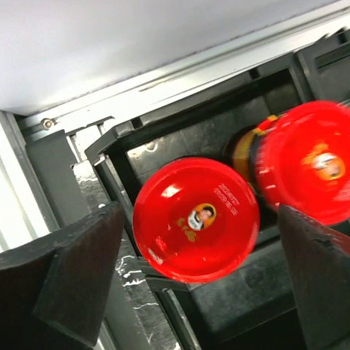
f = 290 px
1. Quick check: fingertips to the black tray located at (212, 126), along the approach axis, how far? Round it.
about 13 cm
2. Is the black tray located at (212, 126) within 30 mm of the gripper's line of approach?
nope
